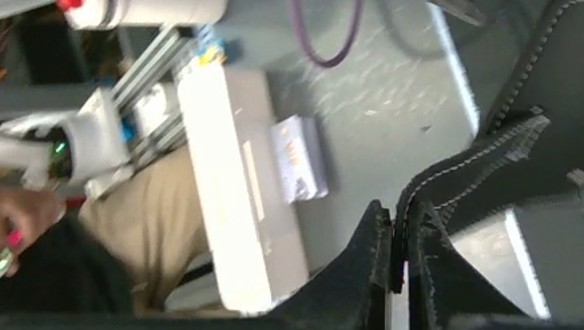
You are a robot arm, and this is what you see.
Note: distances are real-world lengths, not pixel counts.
the spot at pixel (429, 118) → the spot at pixel (309, 3) length = 197 mm
the spot at pixel (34, 136)-the spot at pixel (142, 0) closer to camera = the spot at pixel (142, 0)
depth at the spot at pixel (309, 3) = 606 mm
distance between the spot at pixel (142, 0) and the spot at pixel (302, 262) = 341 mm
sensor-to-spot at pixel (302, 262) distance = 672 mm
depth of the spot at pixel (82, 119) = 990 mm
the spot at pixel (429, 118) camera range = 498 mm
